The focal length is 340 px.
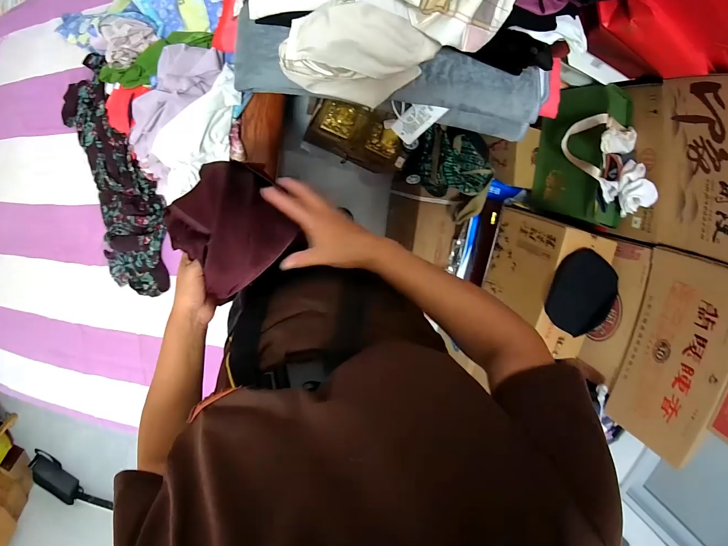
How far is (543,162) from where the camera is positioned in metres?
0.898

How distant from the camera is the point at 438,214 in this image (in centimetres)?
110.8

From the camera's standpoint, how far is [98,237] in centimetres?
82.5

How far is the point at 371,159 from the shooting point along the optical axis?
1.084 metres

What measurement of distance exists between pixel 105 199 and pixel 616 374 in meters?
1.514

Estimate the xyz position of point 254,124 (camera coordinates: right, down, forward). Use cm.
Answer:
(-27.7, -37.9, 78.0)

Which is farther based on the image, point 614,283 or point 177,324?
point 614,283

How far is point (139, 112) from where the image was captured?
2.003ft

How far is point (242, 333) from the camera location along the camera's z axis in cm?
38.2

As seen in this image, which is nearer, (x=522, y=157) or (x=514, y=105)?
(x=514, y=105)

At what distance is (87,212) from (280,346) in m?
0.902

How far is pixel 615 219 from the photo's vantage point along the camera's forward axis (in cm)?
72.4

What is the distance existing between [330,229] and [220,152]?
0.487 meters

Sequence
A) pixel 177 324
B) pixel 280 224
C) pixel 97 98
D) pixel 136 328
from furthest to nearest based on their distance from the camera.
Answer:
pixel 136 328
pixel 97 98
pixel 280 224
pixel 177 324

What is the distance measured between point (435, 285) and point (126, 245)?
2.959 feet

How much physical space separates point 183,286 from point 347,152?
791 mm

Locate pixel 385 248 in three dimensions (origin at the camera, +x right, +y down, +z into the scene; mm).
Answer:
(27, -30, 420)

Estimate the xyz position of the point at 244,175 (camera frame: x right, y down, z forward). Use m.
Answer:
(-0.191, -0.156, 0.509)

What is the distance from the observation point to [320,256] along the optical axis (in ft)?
1.458

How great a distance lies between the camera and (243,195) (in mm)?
469

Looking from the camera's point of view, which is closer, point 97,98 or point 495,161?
point 97,98

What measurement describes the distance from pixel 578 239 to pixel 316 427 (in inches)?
27.09

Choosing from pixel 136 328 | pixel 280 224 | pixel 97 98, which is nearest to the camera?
pixel 280 224
